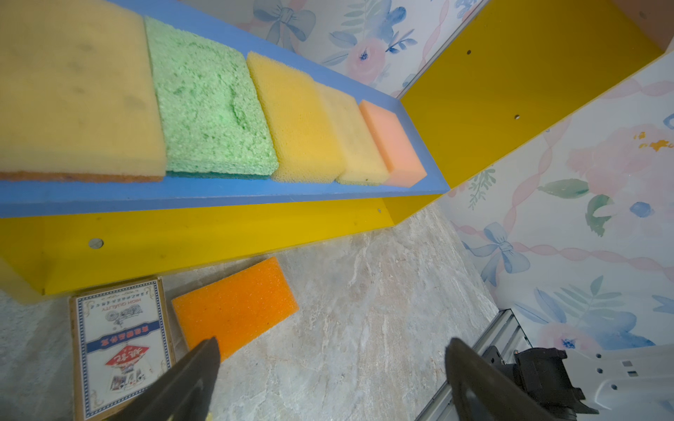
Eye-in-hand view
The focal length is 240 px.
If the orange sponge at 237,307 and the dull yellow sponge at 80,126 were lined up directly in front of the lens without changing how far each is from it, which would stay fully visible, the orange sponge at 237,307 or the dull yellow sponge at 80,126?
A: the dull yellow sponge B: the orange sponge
A: the dull yellow sponge
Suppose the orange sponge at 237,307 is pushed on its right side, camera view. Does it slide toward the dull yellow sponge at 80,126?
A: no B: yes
B: yes
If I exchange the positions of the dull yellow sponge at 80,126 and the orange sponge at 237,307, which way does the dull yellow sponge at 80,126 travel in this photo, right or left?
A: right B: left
A: right
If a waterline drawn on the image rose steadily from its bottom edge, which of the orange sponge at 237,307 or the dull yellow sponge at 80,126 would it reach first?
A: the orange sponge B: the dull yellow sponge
A: the orange sponge
